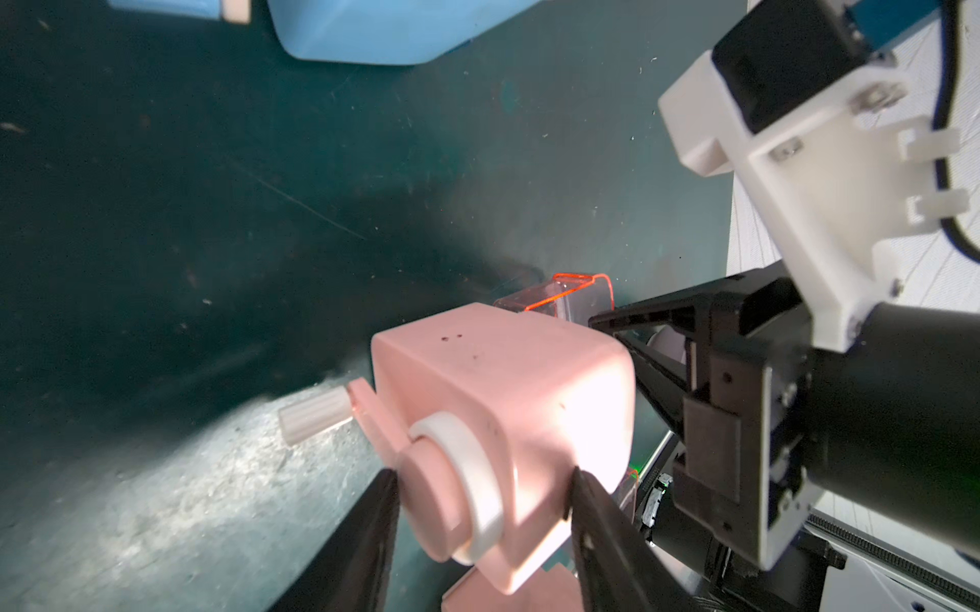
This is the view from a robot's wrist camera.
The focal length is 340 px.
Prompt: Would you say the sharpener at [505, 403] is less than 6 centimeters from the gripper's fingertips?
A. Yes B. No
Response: A.

